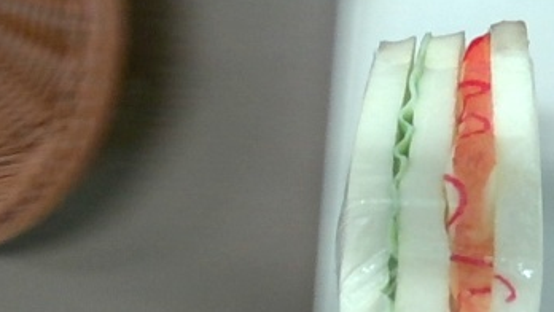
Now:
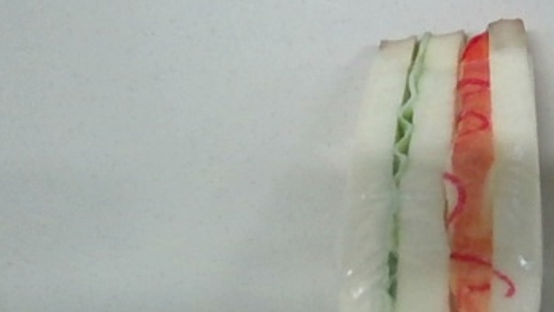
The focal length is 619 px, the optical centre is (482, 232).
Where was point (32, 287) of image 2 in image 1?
hidden
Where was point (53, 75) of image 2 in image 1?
hidden
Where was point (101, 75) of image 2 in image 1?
hidden
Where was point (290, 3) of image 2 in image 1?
out of view
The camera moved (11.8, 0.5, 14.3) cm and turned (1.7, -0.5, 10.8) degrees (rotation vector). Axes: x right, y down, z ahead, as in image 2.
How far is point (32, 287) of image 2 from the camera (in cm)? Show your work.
Same point in image 1: hidden, so can't triangulate
Estimated depth ~ 22.3 cm
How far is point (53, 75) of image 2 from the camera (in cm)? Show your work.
Same point in image 1: hidden, so can't triangulate
Estimated depth ~ 20.2 cm
